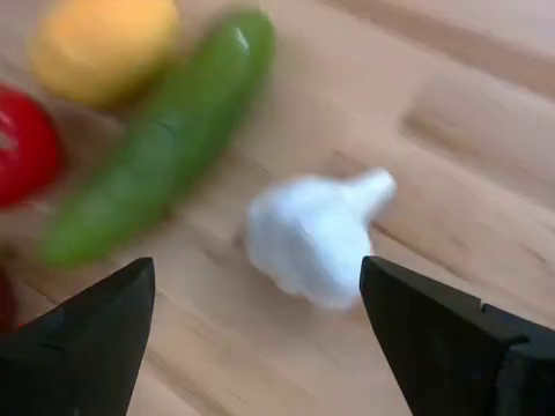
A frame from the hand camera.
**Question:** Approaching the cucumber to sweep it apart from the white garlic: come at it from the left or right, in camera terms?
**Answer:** right

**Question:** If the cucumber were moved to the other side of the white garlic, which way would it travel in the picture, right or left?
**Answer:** right

